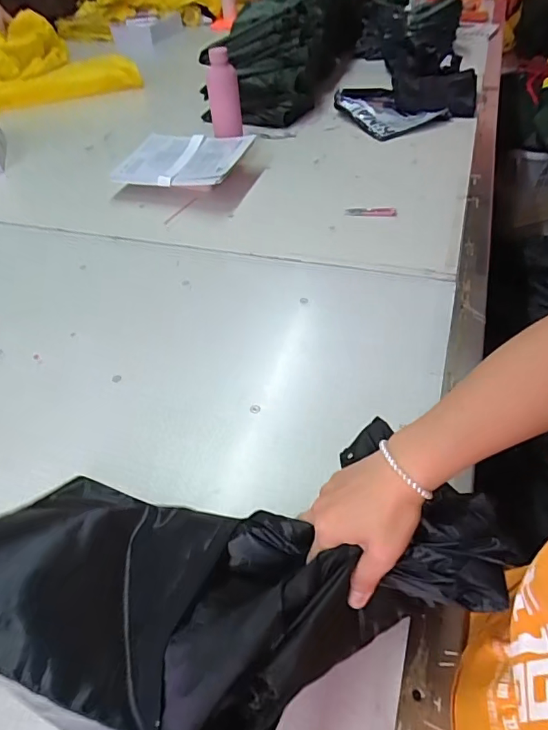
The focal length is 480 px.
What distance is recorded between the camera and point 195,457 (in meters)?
0.61

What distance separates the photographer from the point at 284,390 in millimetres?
667

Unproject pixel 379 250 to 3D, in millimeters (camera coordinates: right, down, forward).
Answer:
(277, -299, 1248)

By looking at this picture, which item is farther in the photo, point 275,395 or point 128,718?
point 275,395

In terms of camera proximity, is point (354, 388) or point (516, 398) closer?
point (516, 398)

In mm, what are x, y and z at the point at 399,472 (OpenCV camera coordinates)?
(94, 80, 350)

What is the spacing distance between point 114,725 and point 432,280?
74.6 centimetres

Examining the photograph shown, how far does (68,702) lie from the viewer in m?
0.30

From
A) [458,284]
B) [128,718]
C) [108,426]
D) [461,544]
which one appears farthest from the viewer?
[458,284]

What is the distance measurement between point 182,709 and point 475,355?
1.890ft

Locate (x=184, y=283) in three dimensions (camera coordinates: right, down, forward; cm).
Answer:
(-15.9, -14.4, 85.2)

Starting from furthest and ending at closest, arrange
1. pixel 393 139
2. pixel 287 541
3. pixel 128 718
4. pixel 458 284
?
pixel 393 139 → pixel 458 284 → pixel 287 541 → pixel 128 718

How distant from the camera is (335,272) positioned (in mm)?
861

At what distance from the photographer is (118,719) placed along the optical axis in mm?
302

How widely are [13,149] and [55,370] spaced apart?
85.0 centimetres

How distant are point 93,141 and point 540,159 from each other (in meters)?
1.97

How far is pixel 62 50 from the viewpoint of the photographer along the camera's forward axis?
190.0 cm

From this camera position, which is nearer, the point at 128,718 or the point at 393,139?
the point at 128,718

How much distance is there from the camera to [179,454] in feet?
2.02

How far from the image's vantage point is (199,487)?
0.58 m

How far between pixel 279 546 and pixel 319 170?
996 mm

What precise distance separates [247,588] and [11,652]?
0.565 ft

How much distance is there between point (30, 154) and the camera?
1.28m
